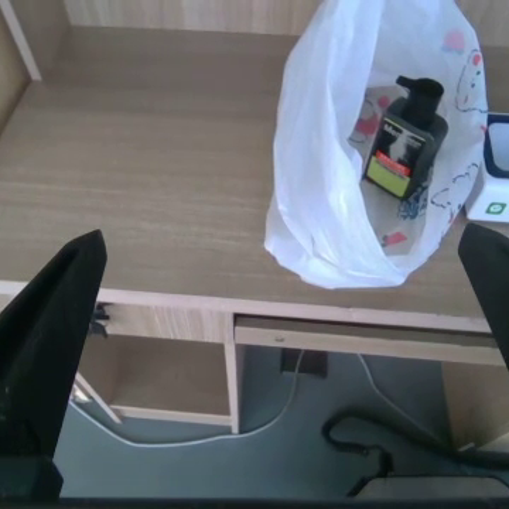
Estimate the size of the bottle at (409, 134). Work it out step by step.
True size ≈ 12.5 cm
Edges: (388, 192), (431, 80)
Size in pixels = √((431 − 388)² + (192 − 80)²) = 120 px
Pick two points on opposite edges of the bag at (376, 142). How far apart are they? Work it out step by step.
True size ≈ 19.2 cm
Edges: (276, 133), (480, 152)
Size in pixels = √((480 − 276)² + (152 − 133)²) = 205 px
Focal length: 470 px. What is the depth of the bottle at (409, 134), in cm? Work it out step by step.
Depth = focal length × true size ÷ size in pixels = 470 × 12.5 ÷ 120 = 49.0 cm
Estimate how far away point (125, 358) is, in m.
1.02
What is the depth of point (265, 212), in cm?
51.0
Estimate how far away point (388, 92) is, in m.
0.57
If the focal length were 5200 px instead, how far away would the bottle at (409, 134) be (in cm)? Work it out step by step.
Depth = focal length × true size ÷ size in pixels = 5200 × 12.5 ÷ 120 = 541.7 cm
